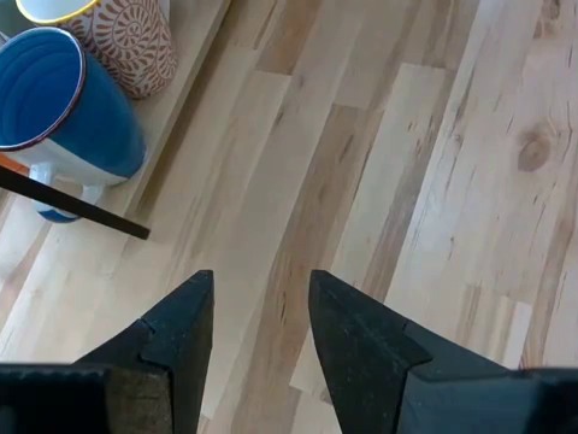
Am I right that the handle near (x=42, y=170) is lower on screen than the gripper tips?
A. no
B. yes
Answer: A
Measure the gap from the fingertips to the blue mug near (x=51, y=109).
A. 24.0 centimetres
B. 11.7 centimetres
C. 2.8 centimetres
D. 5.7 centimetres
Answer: A
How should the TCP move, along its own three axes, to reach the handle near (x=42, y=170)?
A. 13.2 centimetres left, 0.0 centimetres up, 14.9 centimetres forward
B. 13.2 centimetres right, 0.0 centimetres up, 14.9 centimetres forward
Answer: A
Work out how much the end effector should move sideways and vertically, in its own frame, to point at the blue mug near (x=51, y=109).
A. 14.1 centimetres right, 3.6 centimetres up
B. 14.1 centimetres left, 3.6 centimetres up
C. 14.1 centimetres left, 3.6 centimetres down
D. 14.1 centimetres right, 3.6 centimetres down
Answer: B
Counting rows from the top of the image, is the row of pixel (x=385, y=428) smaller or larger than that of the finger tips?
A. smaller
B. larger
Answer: B
